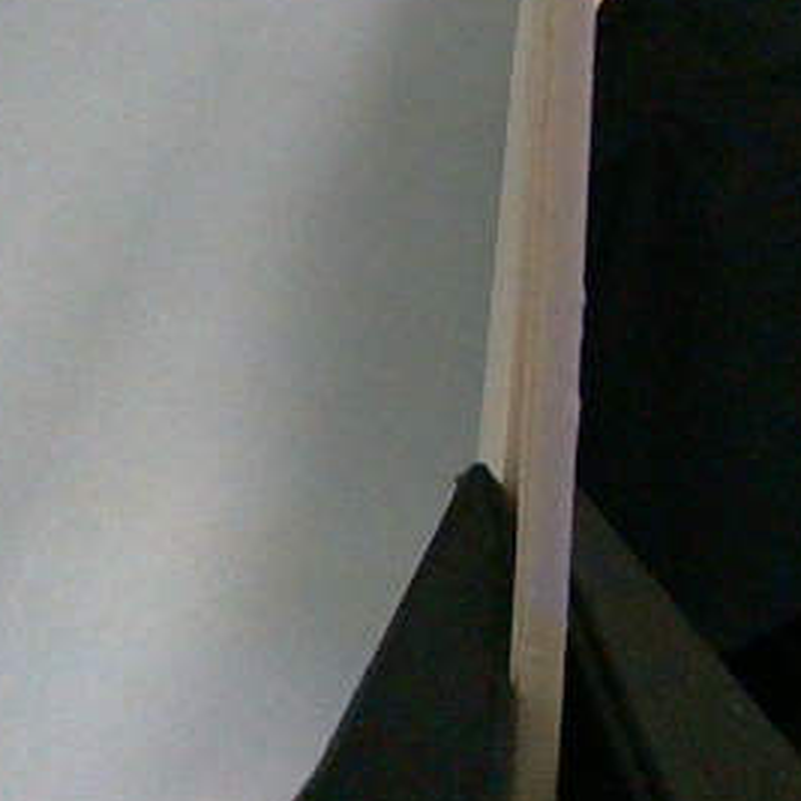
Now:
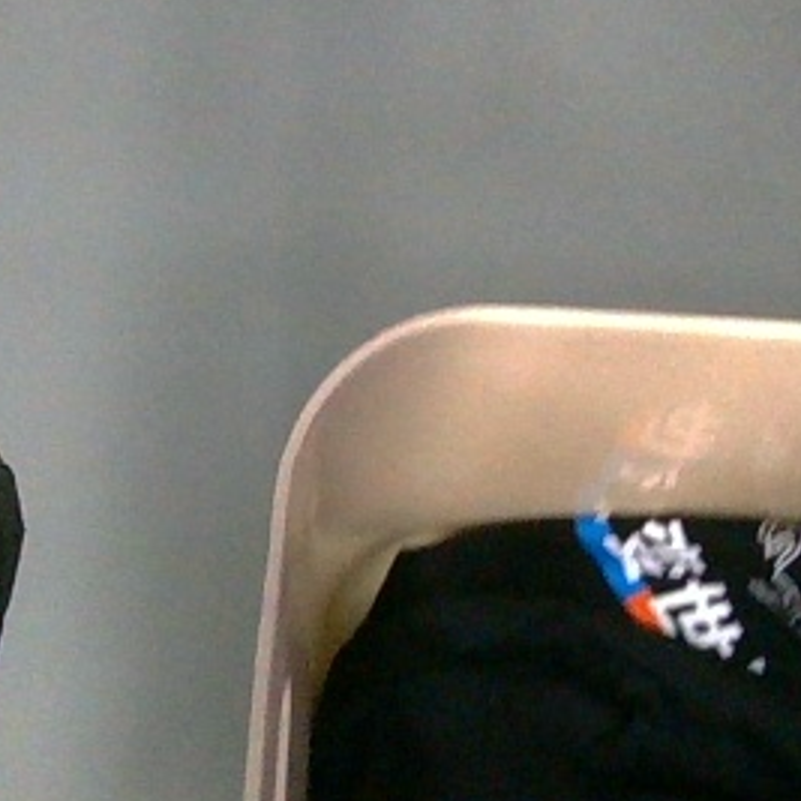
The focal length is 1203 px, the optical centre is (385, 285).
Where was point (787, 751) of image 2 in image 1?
out of view
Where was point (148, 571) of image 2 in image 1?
out of view
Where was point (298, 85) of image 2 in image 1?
out of view
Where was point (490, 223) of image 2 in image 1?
out of view
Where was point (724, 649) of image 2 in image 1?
out of view
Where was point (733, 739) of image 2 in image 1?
out of view
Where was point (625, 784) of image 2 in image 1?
out of view
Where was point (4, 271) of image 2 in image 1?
out of view
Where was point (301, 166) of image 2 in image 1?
out of view
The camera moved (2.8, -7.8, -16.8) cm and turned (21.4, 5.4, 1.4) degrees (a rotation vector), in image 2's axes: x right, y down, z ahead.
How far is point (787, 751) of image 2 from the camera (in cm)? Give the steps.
Same point in image 1: out of view, so can't triangulate
Depth by eye ≈ 40.3 cm
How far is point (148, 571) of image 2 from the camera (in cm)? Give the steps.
Same point in image 1: out of view, so can't triangulate
Depth by eye ≈ 48.0 cm
